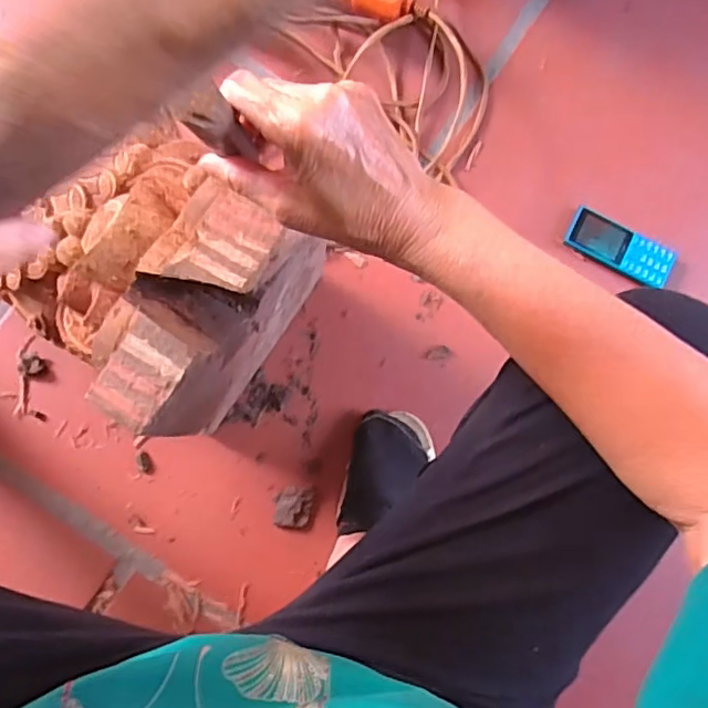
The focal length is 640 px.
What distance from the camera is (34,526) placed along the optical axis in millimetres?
661

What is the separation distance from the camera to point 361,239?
0.327 m

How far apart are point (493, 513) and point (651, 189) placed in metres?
0.543

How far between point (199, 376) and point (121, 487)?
28.6 centimetres

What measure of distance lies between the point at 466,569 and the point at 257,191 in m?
0.252

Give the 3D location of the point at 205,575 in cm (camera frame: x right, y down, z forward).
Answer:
(-15.4, 23.0, 66.0)

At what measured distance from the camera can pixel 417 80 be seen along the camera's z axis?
745 mm

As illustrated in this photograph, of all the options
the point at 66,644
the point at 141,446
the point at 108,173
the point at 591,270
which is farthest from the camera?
the point at 591,270

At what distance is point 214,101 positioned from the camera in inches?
10.99

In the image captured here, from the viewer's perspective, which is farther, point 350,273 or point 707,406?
point 350,273

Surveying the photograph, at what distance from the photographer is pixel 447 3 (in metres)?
0.765

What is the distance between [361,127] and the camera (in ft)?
1.010

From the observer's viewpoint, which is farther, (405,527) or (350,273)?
(350,273)

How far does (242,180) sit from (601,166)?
0.552m

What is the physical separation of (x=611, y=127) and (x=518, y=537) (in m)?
0.576

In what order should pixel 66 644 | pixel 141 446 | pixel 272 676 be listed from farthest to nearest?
pixel 141 446 → pixel 66 644 → pixel 272 676

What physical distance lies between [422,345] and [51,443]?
406mm

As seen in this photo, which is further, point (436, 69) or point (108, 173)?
point (436, 69)

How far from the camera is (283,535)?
671 mm

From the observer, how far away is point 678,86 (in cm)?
77.9

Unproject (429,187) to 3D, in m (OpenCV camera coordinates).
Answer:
(0.039, -0.086, 0.330)

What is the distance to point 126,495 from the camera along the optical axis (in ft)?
2.165

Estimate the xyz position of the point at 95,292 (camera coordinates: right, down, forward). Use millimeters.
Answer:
(-177, -42, 437)
